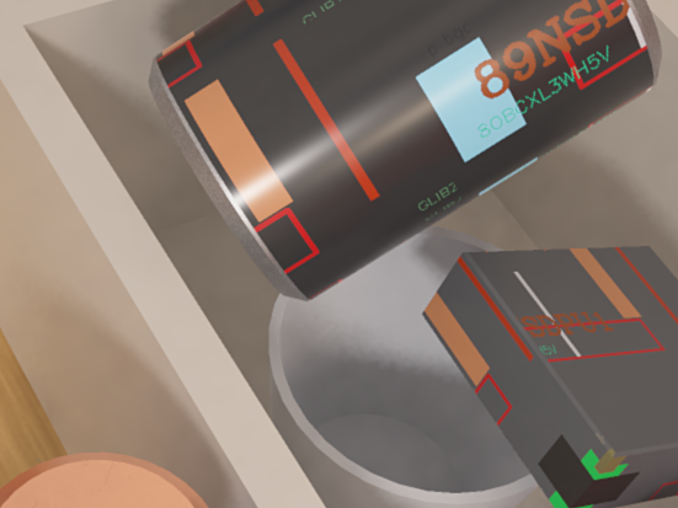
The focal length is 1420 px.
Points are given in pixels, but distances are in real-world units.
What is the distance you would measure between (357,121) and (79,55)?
10.9 centimetres

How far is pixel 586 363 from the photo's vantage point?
1.102 ft

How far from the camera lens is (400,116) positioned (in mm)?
326

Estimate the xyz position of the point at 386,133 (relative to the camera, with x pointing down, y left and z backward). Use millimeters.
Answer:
(-28, -11, -327)

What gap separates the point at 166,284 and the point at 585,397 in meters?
0.10

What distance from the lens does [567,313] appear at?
34.9 cm

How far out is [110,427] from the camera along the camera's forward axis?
0.38 metres

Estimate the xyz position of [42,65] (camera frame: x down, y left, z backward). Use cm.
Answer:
(-4.9, 7.8, -36.9)

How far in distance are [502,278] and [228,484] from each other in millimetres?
86

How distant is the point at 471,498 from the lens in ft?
1.16

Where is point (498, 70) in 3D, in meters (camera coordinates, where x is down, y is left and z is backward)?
(-0.042, -0.037, -0.327)

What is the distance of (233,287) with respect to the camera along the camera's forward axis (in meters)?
0.48

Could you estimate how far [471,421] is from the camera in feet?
1.43

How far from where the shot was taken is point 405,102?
32.6 cm

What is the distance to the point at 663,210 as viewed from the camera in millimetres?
450
